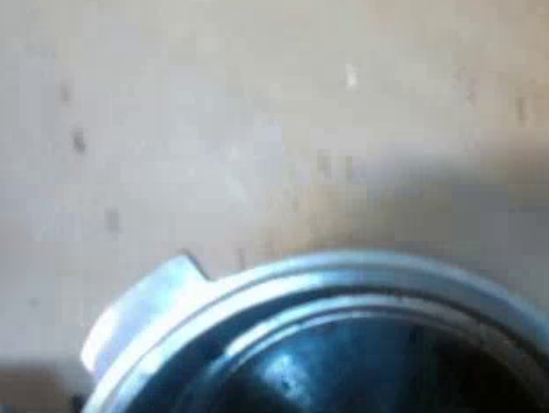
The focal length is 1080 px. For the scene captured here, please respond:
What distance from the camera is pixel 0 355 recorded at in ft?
0.488

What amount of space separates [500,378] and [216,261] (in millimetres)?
40

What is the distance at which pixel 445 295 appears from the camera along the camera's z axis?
10.6cm

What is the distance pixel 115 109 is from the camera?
14.3 centimetres

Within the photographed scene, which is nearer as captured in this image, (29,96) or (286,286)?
(286,286)

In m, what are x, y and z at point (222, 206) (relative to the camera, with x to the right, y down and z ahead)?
(-0.007, 0.000, 0.140)

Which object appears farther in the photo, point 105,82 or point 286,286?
point 105,82

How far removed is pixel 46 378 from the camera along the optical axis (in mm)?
147

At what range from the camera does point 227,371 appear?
12.2 centimetres

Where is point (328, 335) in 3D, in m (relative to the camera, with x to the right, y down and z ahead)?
(0.006, 0.015, 0.123)

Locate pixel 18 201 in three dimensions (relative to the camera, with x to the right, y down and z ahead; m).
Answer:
(-0.034, -0.001, 0.147)

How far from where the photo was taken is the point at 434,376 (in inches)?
4.95

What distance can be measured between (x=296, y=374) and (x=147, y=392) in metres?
0.025

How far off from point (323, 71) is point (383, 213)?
19 millimetres

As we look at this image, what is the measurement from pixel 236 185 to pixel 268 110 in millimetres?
10

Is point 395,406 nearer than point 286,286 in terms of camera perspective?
No

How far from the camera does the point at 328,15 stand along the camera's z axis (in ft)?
0.444

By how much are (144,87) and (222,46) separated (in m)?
0.012

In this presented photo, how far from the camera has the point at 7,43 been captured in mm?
146

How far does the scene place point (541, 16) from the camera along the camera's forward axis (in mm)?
129

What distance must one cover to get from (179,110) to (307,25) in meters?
0.020
